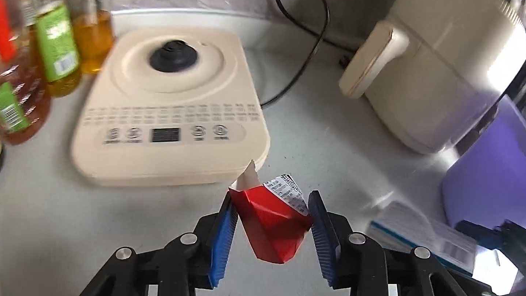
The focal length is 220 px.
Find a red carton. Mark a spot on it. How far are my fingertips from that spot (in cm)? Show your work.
Where the fingertips would meet: at (270, 199), depth ≈ 13.1 cm
Red carton: at (273, 228), depth ≈ 9.9 cm
Forward = object depth − fingertip depth = 9.9 − 13.1 = -3.2 cm
Right of the fingertips ≈ 0.1 cm
Down from the fingertips ≈ 0.5 cm
Straight-line distance = √(forward² + right² + down²) = √((-3.2)² + 0.1² + 0.5²) = 3.2 cm
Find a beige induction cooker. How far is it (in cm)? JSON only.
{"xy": [169, 112], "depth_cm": 17.7}
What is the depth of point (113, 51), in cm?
20.2
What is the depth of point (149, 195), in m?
0.154
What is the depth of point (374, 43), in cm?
22.4
